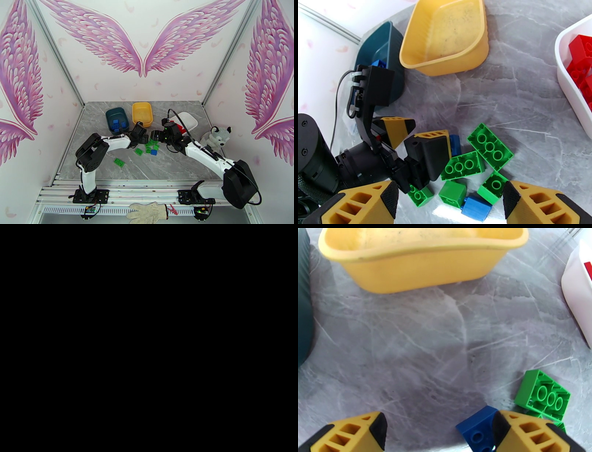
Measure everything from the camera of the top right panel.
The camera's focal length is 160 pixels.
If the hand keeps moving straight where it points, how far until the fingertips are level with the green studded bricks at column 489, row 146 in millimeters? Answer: Moving straight along its axis, the tool tip reaches the level of the green studded bricks at column 489, row 146 after 99 millimeters.
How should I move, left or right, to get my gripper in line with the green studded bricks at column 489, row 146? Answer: The lateral correction needed for the green studded bricks at column 489, row 146 is to the right.
